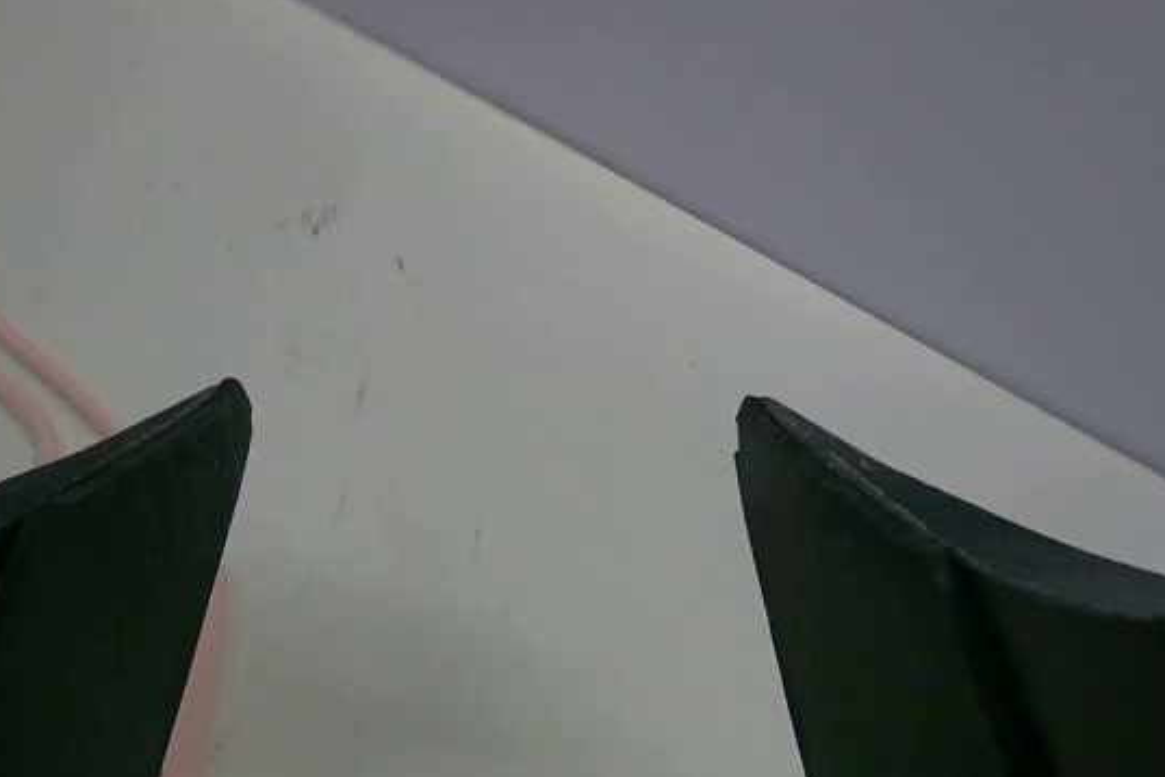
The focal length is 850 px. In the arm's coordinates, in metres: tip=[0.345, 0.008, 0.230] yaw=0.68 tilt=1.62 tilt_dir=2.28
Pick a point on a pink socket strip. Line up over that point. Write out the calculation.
Pink socket strip: pixel (202, 699)
Spot straight below the gripper: (202, 734)
Gap right in the picture ~ -0.003 m
Gap up in the picture ~ 0.010 m
Picture right, in the arm's axes = (cos(yaw), sin(yaw)) = (cos(0.68), sin(0.68)) = (0.778, 0.629)
Picture up, in the arm's axes = (-sin(yaw), cos(yaw)) = (-0.629, 0.778)
Move = gap right * picture right + gap up * picture up = -0.003 * (0.778, 0.629) + 0.010 * (-0.629, 0.778) = (-0.009, 0.006) m
New position = tip + move = (0.345, 0.008) + (-0.009, 0.006) = (0.336, 0.014) m
Length of the move = sqrt((-0.009)**2 + 0.006**2) = 0.011 m
Lined up before moving (within 0.02 m)? 0.011 < 0.02, so yes
